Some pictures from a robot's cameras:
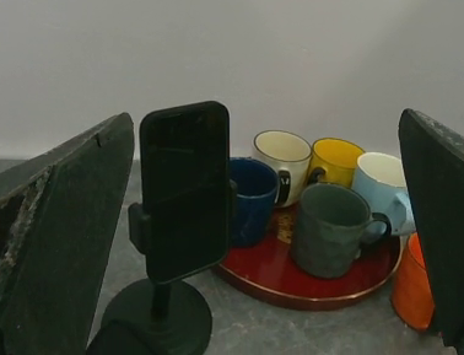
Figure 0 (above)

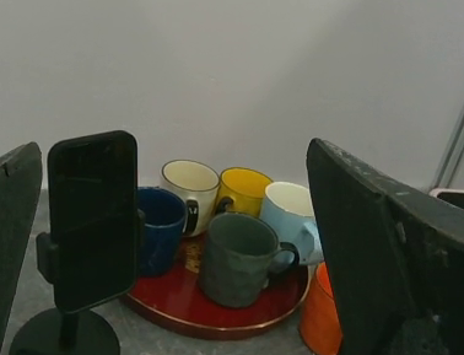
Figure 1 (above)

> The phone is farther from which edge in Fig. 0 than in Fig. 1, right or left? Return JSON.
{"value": "left"}
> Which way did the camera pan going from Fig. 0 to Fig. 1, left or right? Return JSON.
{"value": "right"}
